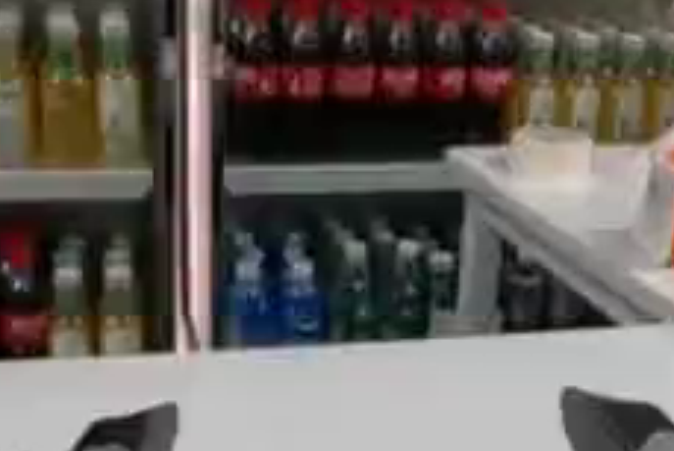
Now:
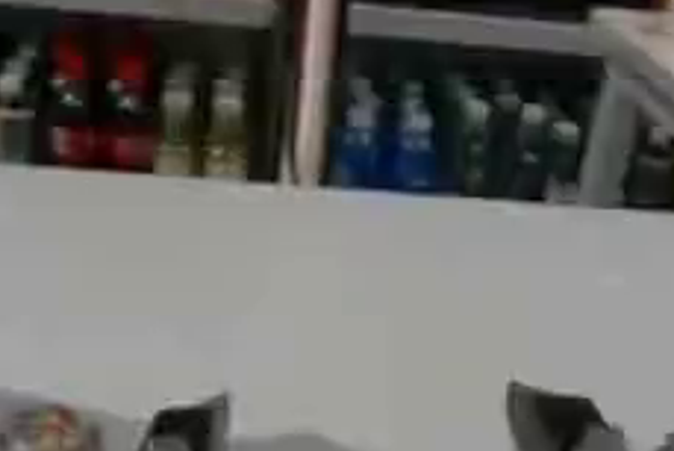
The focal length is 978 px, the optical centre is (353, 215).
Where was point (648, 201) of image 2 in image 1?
[522, 318]
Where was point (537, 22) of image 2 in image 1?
[398, 165]
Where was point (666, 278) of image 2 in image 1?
[515, 392]
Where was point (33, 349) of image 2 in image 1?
out of view
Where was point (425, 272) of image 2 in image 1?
[302, 415]
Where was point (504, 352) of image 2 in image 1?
out of view
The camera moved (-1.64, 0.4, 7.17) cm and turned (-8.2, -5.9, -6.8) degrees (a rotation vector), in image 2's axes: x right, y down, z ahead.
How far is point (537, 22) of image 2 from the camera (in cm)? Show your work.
Same point in image 1: (398, 165)
Lens distortion: small
Without the rotation = (398, 165) rotated by (8.2, 5.9, 6.8) degrees = (516, 34)
Disparity in x = 516 - 537 = -21 px
Pixels from centre = 516 - 353 = 163 px
Depth = (focal length * move right - pixels from centre * move ahead) / disparity = (978 * (-1.64) - 163 * 7.17) / (-21) = (-1603.92 - 1168.71) / (-21) = -2772.63 / (-21) = 132.0 cm
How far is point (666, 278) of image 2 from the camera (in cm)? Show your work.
Same point in image 1: (515, 392)
Lens distortion: small
Without the rotation = (515, 392) rotated by (8.2, 5.9, 6.8) degrees = (603, 277)
Disparity in x = 603 - 666 = -63 px
Pixels from centre = 603 - 353 = 250 px
Depth = (focal length * move right - pixels from centre * move ahead) / disparity = (978 * (-1.64) - 250 * 7.17) / (-63) = (-1603.92 - 1792.5) / (-63) = -3396.42 / (-63) = 53.9 cm
